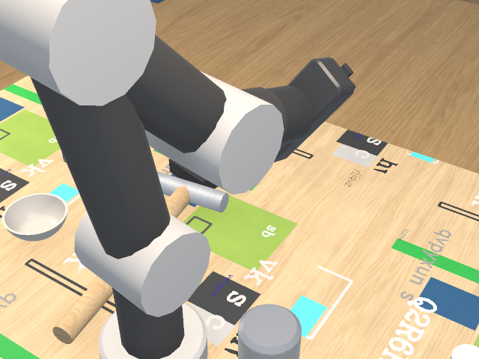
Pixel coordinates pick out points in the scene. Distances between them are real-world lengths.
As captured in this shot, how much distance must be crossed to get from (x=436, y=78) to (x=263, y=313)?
2.18 m

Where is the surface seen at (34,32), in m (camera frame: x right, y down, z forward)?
(-0.118, -0.085, 0.388)

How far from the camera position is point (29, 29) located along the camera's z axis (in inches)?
15.36

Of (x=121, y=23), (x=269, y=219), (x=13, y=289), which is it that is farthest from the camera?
(x=269, y=219)

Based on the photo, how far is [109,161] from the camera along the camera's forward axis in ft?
1.59

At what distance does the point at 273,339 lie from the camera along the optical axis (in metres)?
0.55

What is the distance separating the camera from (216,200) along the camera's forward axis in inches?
33.95

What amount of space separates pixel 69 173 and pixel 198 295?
29.7cm

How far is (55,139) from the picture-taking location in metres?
1.01

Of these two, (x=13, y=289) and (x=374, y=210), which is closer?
(x=13, y=289)

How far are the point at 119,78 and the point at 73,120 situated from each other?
47 mm

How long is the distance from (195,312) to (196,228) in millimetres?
171

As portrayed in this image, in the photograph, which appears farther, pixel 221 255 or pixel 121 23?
pixel 221 255

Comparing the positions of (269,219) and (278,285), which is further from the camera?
(269,219)

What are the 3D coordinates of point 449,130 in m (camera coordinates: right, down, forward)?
(0.711, -0.166, 2.283)

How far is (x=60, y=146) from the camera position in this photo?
48.5cm

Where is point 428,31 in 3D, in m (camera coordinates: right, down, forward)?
(0.806, -0.631, 2.878)

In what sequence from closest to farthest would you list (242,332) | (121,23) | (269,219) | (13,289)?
(121,23) < (242,332) < (13,289) < (269,219)

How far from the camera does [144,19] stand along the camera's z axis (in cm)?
42.8

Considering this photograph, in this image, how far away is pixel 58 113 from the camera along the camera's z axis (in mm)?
452

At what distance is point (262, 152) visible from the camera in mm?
580

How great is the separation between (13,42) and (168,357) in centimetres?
36.3

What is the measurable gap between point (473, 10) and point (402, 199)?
96.26 inches
